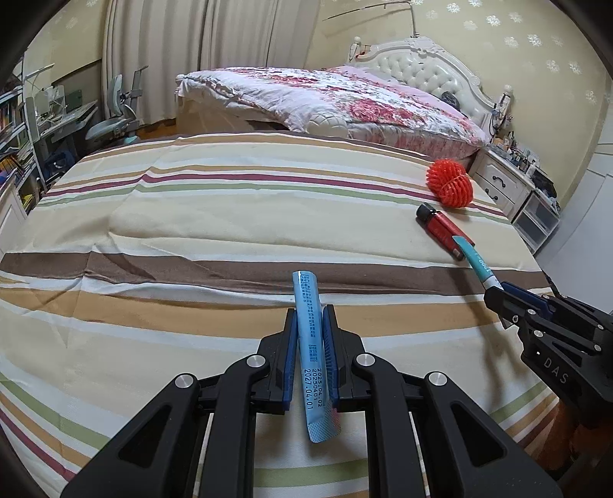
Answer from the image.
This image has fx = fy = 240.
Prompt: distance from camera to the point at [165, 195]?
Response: 7.8 inches.

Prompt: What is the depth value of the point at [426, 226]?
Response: 9.0 inches.

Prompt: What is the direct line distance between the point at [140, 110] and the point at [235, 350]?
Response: 110.0 inches.

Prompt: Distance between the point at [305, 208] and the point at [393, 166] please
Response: 7.3 inches.

